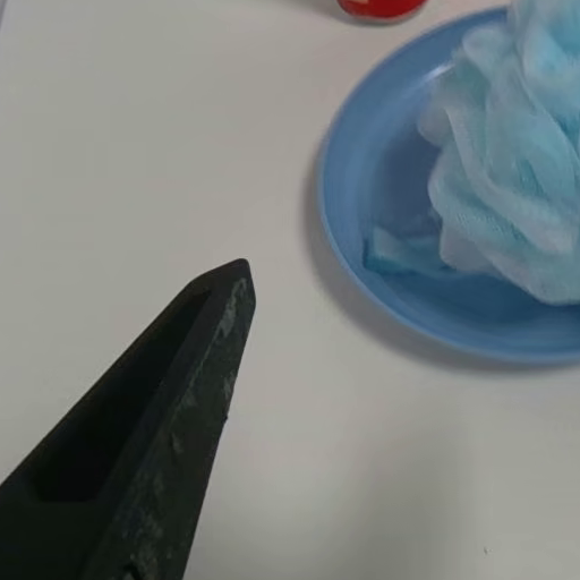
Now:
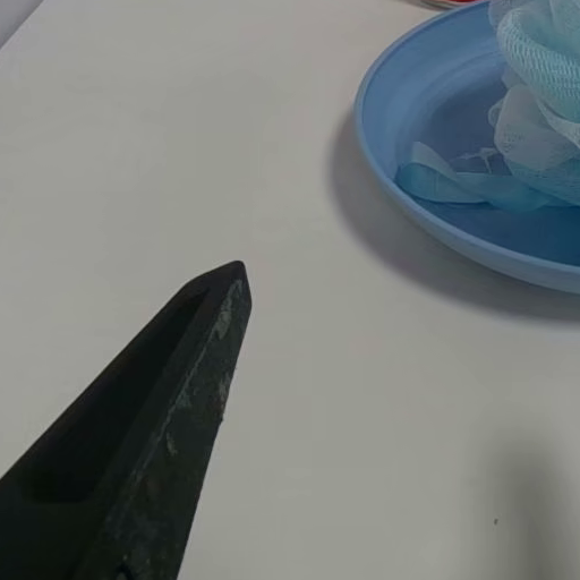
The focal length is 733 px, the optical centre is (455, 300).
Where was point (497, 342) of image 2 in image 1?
[467, 399]
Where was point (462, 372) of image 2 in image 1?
[445, 430]
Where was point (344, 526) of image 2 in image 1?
[382, 570]
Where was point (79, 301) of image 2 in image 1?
hidden
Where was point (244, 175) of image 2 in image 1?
[234, 257]
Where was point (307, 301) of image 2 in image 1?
[316, 382]
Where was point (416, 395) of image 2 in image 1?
[414, 456]
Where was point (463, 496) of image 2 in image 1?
[460, 534]
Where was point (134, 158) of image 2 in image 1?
[136, 252]
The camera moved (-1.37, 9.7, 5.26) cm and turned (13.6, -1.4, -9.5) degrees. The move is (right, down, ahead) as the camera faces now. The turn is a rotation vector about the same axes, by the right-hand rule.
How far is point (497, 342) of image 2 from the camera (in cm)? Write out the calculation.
Same point in image 1: (467, 399)
Lens distortion: small
With the camera's turn undone = (467, 399) rotated by (-13.6, 1.4, 9.5) degrees = (454, 587)
Shift in y = 587 - 342 = 245 px
Pixels from centre = 587 - 300 = 287 px
Depth = (focal length * move down - pixels from centre * move ahead) / shift = (733 * 9.7 - 287 * 5.26) / 245 = (7110.1 - 1509.62) / 245 = 5600.48 / 245 = 22.9 cm
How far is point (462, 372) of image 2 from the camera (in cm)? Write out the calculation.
Same point in image 1: (445, 430)
Lens distortion: small
With the camera's turn undone = (445, 430) rotated by (-13.6, 1.4, 9.5) degrees = (425, 618)
Shift in y = 618 - 372 = 246 px
Pixels from centre = 618 - 300 = 318 px
Depth = (focal length * move down - pixels from centre * move ahead) / shift = (733 * 9.7 - 318 * 5.26) / 246 = (7110.1 - 1672.68) / 246 = 5437.42 / 246 = 22.1 cm
